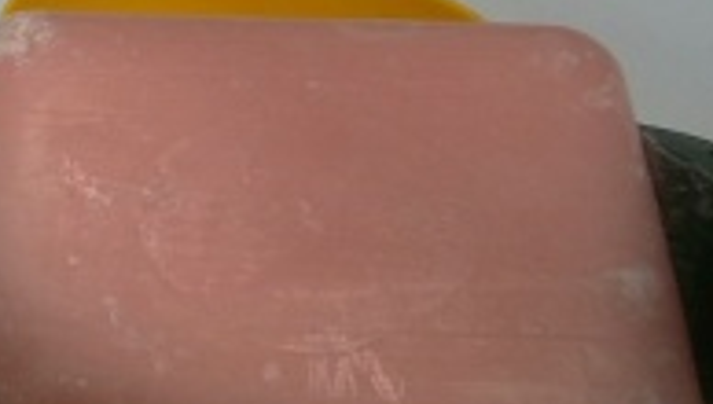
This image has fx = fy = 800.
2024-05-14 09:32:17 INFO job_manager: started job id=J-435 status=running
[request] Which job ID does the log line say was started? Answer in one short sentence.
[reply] The log line says job J-435 was started.
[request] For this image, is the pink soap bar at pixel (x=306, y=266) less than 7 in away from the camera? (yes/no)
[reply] Yes
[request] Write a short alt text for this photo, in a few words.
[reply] Close-up of a scuffed pink block
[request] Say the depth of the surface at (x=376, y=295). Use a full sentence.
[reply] Seen from the camera, the surface at (x=376, y=295) lies at a depth of 3.1 in.
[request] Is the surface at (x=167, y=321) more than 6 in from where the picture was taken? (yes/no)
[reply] No
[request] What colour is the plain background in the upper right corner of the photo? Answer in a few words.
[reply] Pale grey
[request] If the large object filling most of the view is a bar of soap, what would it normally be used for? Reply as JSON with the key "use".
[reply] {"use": "washing hands or body"}
